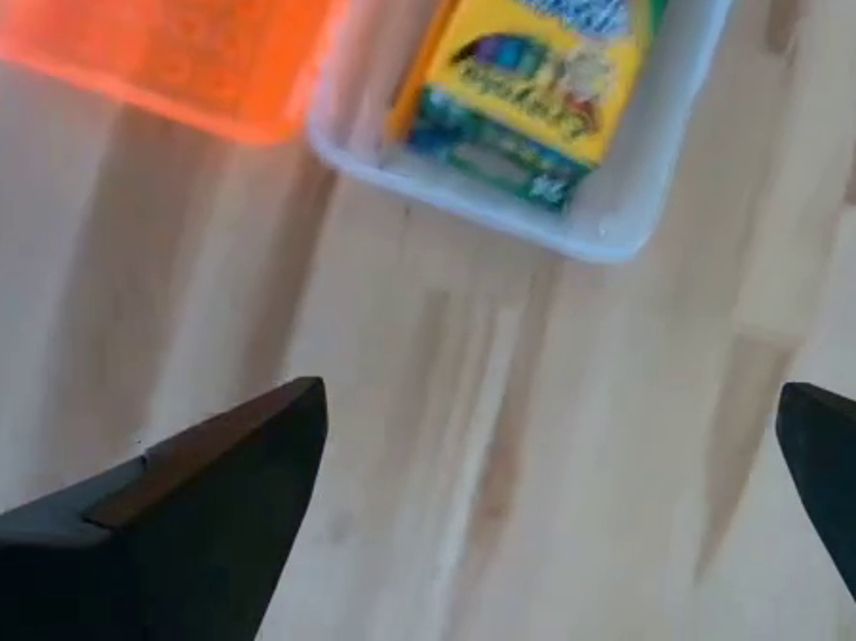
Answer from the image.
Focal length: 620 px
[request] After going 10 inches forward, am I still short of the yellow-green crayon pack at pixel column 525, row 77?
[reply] Nope.
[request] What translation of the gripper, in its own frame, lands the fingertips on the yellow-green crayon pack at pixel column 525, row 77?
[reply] Left 0.2 inches / up 2.2 inches / forward 5.9 inches.
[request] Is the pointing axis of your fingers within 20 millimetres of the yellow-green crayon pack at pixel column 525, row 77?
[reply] Nope.
